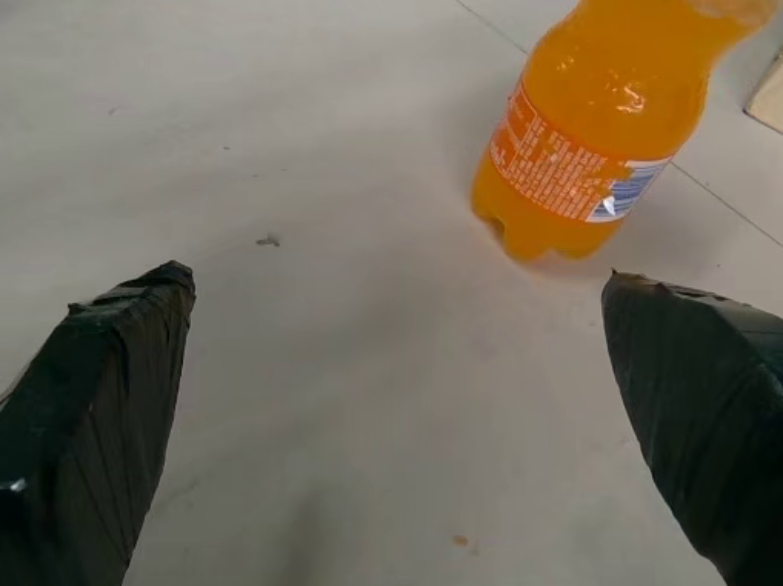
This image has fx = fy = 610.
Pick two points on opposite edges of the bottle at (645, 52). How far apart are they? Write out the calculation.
Physical span ≈ 4.7 cm
Endpoints: (578, 6), (705, 94)
Apparent span = √((705 - 578)² + (94 - 6)²) = 155 px
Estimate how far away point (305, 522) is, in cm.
15.6
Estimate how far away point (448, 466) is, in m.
0.174
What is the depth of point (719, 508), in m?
0.071
